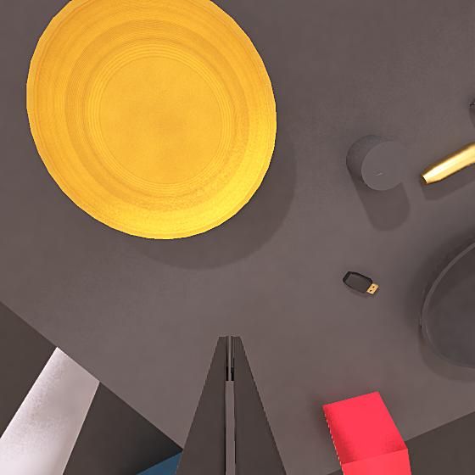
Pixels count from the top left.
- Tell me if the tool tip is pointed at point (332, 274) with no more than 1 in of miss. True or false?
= false
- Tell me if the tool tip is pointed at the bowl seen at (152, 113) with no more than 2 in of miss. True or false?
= false
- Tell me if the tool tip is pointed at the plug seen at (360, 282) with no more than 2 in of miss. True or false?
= false
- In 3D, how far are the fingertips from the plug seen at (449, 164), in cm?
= 16.6
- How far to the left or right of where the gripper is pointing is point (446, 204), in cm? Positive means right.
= +14.5
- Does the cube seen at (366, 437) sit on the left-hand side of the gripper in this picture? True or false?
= false
